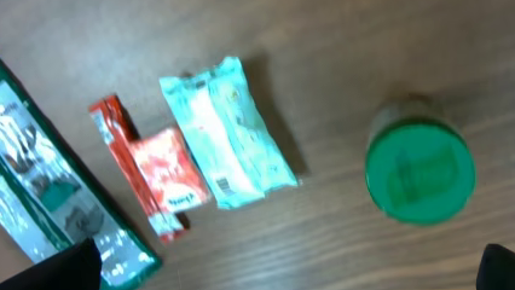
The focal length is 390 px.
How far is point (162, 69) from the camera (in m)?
0.354
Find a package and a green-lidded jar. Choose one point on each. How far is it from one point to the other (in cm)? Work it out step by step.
Package: at (28, 178), depth: about 40.6 cm
Green-lidded jar: at (420, 163), depth: about 23.7 cm
Offset across the image: about 35.3 cm
Depth offset = 40.6 - 23.7 = 16.9 cm
Straight-line distance = sqrt(offset across the image^2 + depth offset^2) = sqrt(35.3^2 + 16.9^2) = 39.1 cm
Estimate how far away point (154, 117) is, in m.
0.369
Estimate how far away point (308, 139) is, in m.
0.338
